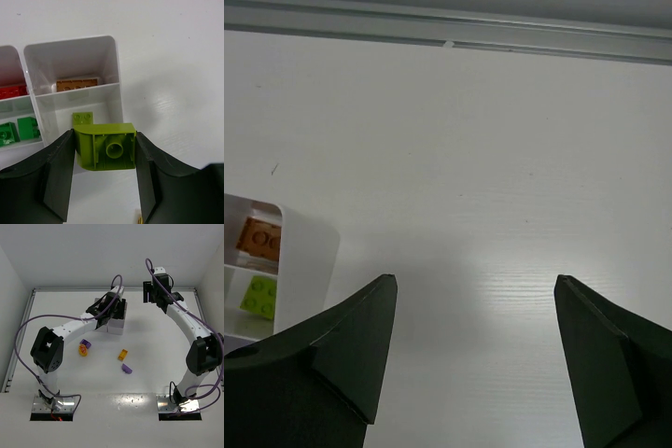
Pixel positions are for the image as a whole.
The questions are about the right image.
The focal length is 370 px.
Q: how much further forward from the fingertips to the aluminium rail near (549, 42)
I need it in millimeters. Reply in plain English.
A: Measured along the approach axis, the fingertips are short of the aluminium rail near (549, 42) by 354 mm.
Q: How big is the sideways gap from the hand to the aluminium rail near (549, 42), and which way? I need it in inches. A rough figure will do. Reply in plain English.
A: For the fingers to line up with the aluminium rail near (549, 42), the hand should shift 3 in right.
